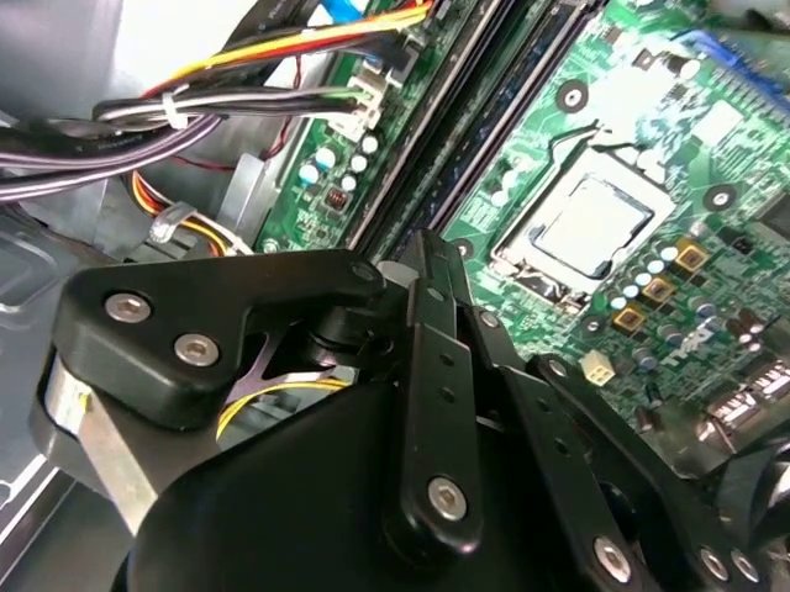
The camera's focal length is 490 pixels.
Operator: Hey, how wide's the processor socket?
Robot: ~5.5 centimeters.
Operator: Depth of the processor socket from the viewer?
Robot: ~19.7 centimeters.
